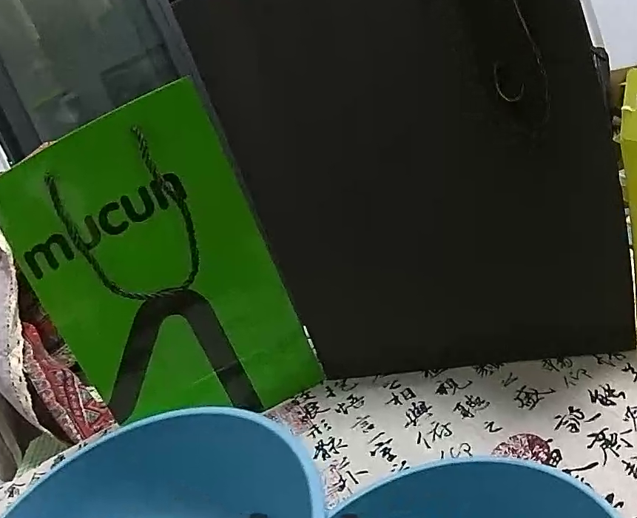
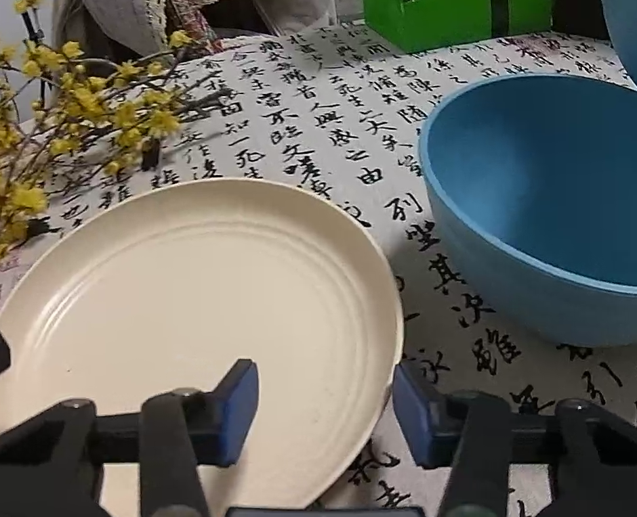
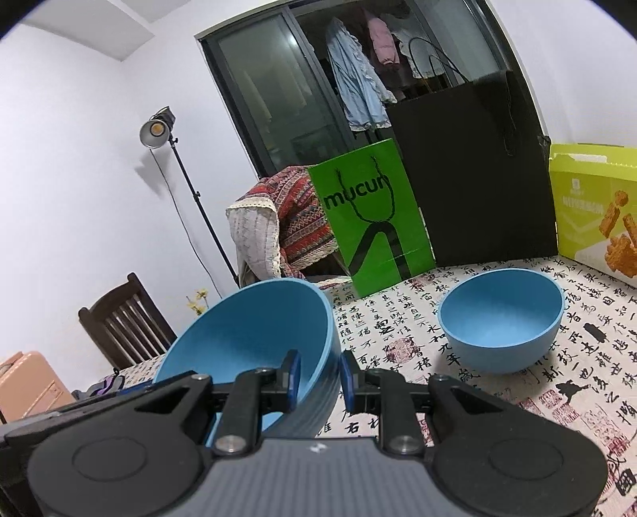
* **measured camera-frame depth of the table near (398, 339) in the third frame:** 0.43 meters
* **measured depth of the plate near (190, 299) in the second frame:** 0.26 meters
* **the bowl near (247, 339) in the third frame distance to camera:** 0.23 meters
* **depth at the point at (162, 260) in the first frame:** 0.40 meters
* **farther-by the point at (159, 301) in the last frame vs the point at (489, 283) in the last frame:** 1.03 meters
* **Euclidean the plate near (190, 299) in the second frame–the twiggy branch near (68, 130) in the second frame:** 0.17 meters
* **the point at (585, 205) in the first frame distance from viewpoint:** 0.33 meters
